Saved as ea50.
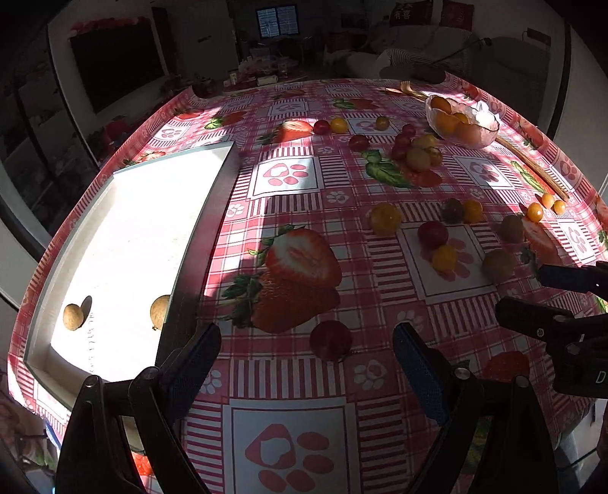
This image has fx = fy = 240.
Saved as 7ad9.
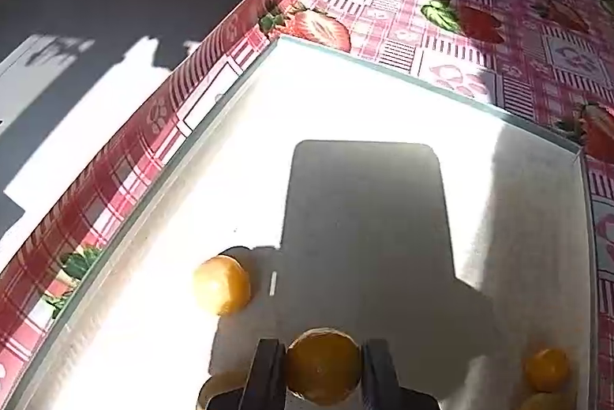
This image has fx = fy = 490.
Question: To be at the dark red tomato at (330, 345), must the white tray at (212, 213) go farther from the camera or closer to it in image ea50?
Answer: closer

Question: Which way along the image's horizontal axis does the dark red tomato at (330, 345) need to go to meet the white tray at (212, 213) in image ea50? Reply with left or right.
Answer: left

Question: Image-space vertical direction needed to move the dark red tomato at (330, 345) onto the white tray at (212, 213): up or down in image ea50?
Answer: up

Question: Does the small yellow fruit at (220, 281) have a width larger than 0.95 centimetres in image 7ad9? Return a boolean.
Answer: True

